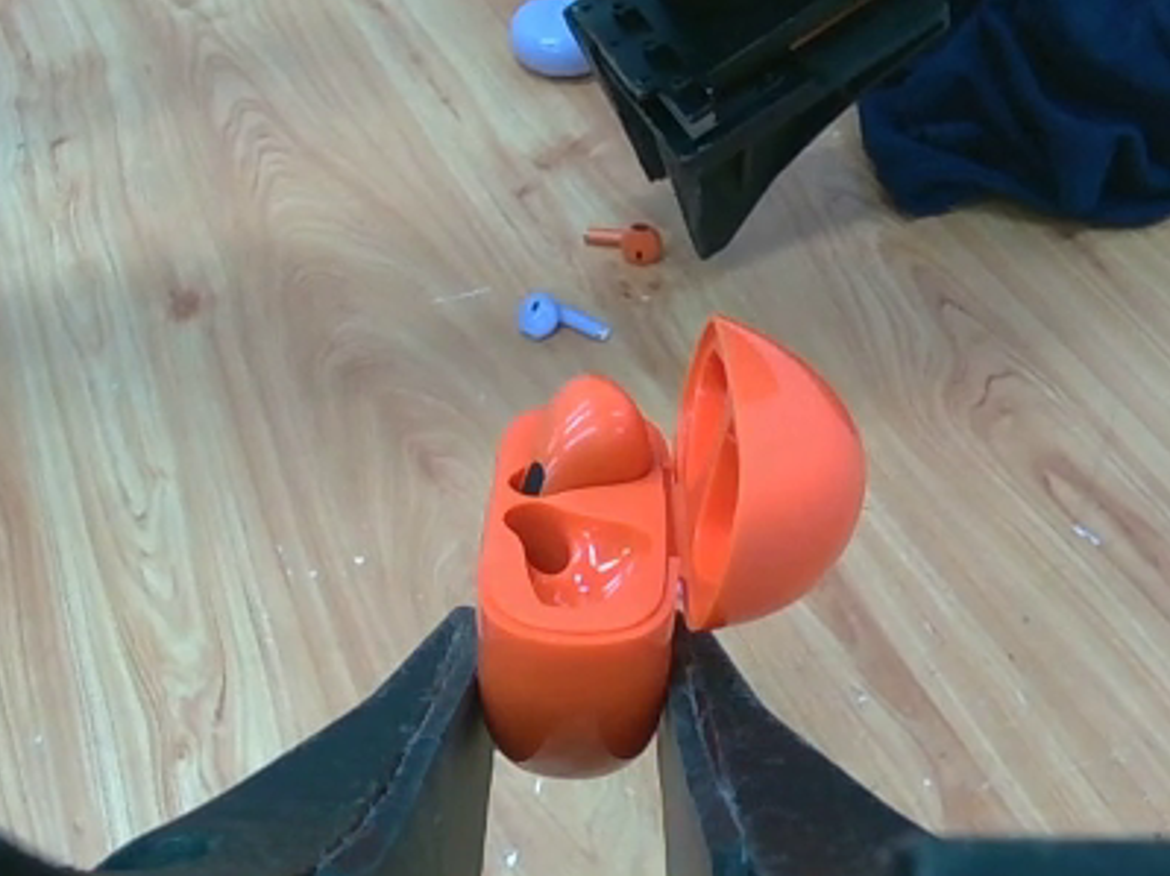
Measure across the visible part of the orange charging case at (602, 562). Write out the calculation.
Physical size ≈ 4.6 cm
Opposite edges: (480, 681), (804, 368)
Size in pixels = √((804 - 480)² + (681 - 368)²) = 450 px
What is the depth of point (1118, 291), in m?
0.435
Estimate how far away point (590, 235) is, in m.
0.450
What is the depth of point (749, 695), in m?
0.113
